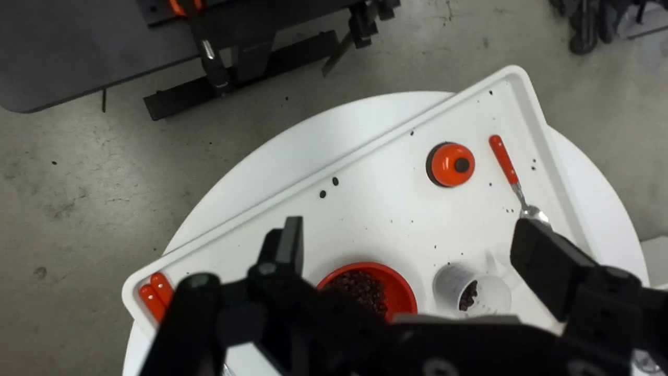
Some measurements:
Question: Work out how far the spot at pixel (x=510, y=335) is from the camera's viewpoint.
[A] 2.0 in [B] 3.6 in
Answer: B

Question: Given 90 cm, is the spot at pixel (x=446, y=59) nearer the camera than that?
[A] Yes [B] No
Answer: B

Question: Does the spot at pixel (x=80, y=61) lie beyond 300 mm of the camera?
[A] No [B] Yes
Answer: B

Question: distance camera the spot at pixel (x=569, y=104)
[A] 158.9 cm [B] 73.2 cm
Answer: A

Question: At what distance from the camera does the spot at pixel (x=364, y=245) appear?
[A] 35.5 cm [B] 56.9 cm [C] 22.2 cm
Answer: B

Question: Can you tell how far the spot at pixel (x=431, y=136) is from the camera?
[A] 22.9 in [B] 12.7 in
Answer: A

